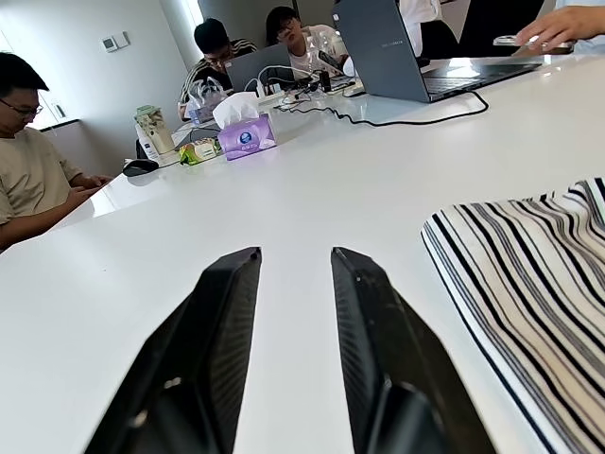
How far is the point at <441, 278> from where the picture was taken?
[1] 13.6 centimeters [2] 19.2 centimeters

[2] 19.2 centimeters

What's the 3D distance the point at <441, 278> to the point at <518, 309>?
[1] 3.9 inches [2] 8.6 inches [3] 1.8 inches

[3] 1.8 inches

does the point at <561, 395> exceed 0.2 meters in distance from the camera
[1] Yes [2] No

[2] No

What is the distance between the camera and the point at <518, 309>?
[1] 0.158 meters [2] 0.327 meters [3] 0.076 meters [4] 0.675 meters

[1] 0.158 meters

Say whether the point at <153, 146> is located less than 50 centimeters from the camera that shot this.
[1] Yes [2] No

[2] No

